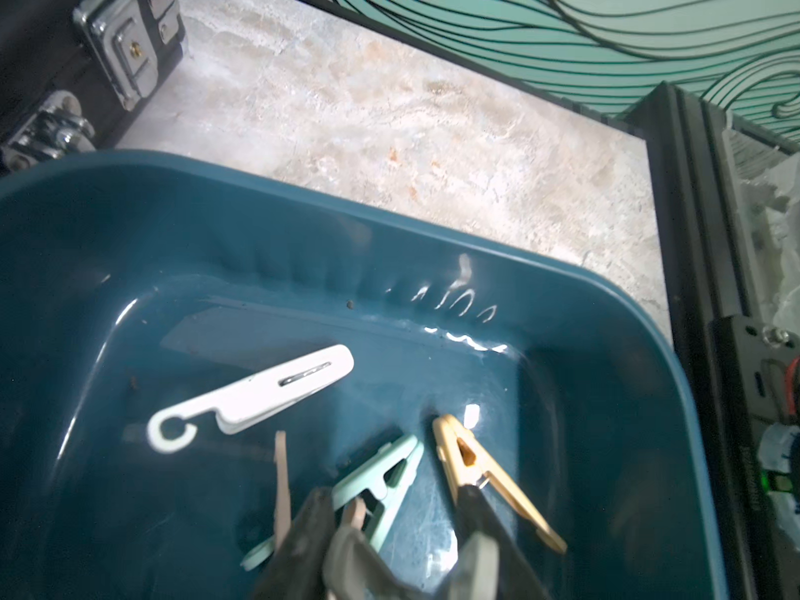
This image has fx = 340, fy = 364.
Q: To hold on to the black case @ (0, 51) for as long as possible while panning, which way should the camera go, left or right?
A: left
Q: Would moving the white clothespin @ (243, 403) rightward in the camera view bring it horizontally closer to the tan clothespin @ (470, 463)?
A: yes
Q: If the tan clothespin @ (470, 463) were knocked directly away from the white clothespin @ (243, 403), would it slide toward the right or left edge of the picture?
A: right
Q: To bring the black case @ (0, 51) to the middle of the view, should the image content be dragged right or left?
A: right
